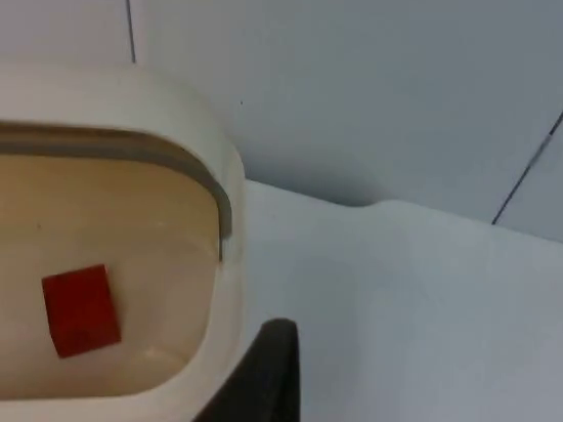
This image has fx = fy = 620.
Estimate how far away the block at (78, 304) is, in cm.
51.9
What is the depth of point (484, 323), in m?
0.617
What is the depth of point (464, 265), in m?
0.659
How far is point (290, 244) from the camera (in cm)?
63.8
